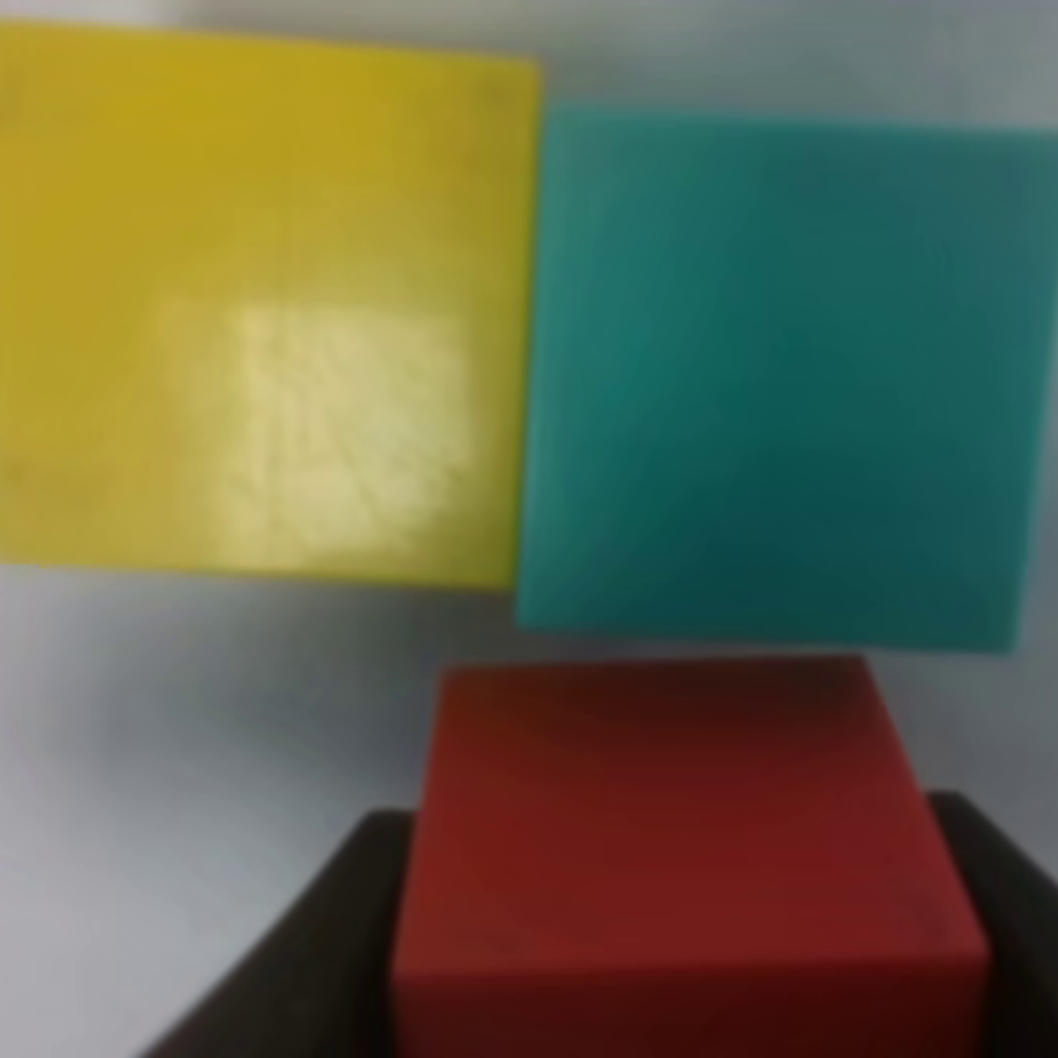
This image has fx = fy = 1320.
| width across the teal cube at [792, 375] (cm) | 3.7 |
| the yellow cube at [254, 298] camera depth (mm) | 96 |
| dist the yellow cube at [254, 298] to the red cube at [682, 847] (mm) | 51 |
